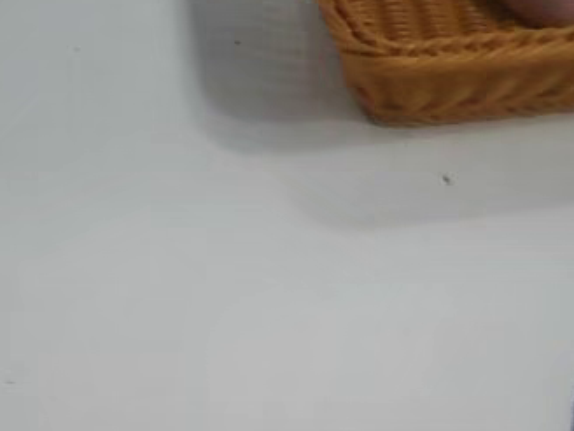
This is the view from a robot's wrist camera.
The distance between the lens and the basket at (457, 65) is 0.373 metres.
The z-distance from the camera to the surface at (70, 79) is 0.454 metres.
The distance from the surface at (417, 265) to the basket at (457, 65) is 0.086 metres.
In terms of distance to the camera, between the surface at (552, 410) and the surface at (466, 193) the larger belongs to the surface at (466, 193).
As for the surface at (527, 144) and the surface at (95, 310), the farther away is the surface at (527, 144).
